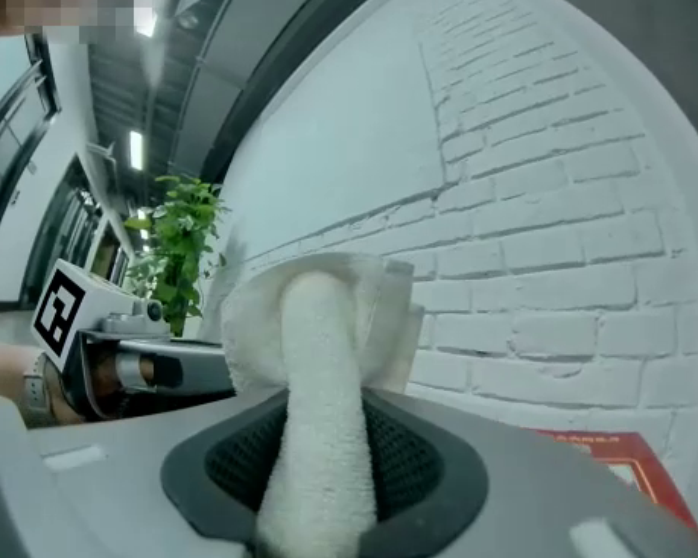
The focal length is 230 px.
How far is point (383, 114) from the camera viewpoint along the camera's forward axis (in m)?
0.63

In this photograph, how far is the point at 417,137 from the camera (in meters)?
0.51

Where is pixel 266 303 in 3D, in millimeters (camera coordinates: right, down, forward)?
(-44, 13, 117)

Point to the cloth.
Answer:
[320, 397]

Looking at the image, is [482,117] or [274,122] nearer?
[482,117]

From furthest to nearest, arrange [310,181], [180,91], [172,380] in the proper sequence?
[180,91], [310,181], [172,380]

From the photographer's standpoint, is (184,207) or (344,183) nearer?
(344,183)

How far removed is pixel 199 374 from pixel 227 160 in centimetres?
377.8

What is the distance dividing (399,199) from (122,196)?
6.42 m

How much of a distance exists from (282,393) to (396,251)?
429mm

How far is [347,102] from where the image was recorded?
32.38 inches

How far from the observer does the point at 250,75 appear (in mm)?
1716

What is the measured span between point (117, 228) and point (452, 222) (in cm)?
725.1

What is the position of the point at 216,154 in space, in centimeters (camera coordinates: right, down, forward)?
(-189.5, -182.2, 278.5)

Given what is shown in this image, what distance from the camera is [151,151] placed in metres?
2.70

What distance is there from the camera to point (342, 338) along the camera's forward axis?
0.11m

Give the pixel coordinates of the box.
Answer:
(616, 466)

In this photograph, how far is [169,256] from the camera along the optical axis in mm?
1054

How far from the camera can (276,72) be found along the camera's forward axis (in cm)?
173.1
